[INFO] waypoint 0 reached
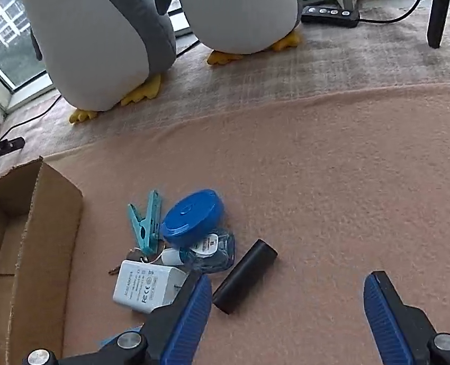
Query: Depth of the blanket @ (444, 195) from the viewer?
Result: Approximately 179 millimetres.
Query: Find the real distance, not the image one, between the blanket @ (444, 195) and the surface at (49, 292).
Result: Approximately 314 millimetres.
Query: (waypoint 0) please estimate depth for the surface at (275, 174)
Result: Approximately 241 millimetres.
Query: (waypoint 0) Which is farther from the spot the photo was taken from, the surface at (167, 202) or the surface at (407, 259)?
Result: The surface at (167, 202).
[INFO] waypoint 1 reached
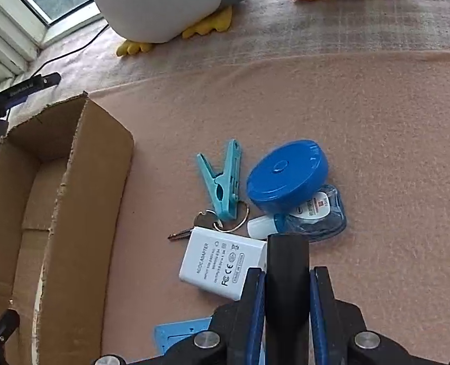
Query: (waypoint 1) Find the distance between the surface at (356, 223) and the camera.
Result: Approximately 168 millimetres.
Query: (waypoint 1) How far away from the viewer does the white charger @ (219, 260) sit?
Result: Approximately 172 millimetres.
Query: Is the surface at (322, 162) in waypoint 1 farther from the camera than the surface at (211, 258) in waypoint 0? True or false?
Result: False.
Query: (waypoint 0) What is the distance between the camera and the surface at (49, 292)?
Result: Approximately 241 millimetres.
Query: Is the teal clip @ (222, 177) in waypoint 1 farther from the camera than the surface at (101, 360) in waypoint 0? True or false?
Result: True.
